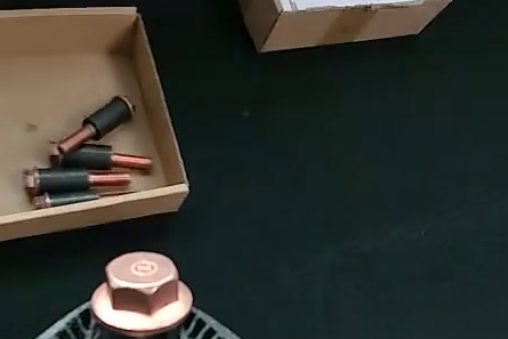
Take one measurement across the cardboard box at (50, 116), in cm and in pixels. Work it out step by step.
Actual size ≈ 17.0 cm
Edges: (33, 11), (69, 228)
Size in the image = √((69 - 33)² + (228 - 11)²) = 220 px
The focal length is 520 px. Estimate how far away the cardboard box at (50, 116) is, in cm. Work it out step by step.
Distance from the camera = focal length × actual size / size in the image = 520 × 17.0 / 220 = 40.2 cm
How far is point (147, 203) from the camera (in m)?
0.38
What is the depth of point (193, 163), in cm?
42.7
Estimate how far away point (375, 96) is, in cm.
50.5
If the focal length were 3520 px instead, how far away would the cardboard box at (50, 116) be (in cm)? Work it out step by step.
Distance from the camera = focal length × actual size / size in the image = 3520 × 17.0 / 220 = 272.0 cm
